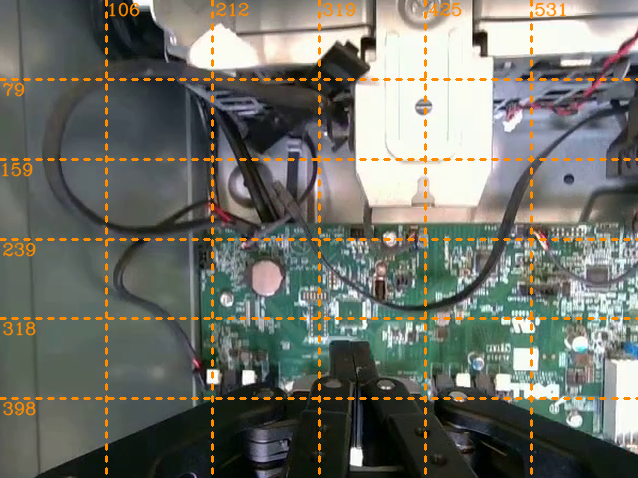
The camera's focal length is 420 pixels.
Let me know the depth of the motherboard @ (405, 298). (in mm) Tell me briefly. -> That's 237 mm.
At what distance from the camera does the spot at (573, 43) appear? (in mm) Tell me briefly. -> 147 mm.
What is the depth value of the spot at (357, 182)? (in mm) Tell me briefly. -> I'd estimate 250 mm.
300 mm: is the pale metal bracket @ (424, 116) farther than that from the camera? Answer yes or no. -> No
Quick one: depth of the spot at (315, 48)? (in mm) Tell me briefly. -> It's 154 mm away.
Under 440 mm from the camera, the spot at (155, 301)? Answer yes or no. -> Yes
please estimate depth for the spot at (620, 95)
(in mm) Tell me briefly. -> Depth: 194 mm.
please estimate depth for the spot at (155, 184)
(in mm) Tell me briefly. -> 203 mm.
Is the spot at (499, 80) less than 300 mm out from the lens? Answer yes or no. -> Yes
